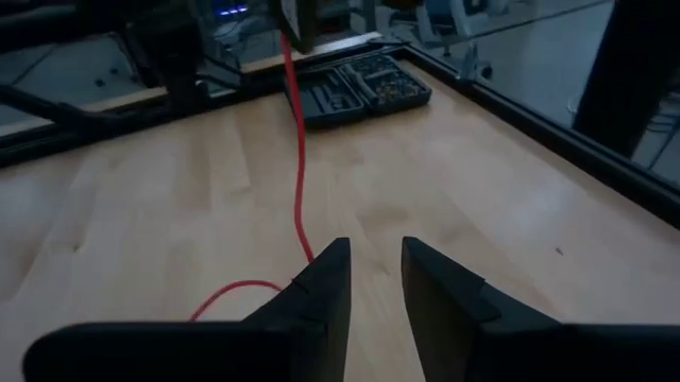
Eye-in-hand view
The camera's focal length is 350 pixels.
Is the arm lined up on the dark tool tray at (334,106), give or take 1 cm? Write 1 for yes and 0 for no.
0

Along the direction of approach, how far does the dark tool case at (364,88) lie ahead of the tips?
39.0 cm.

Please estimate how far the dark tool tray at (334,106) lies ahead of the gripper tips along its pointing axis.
37.9 cm.

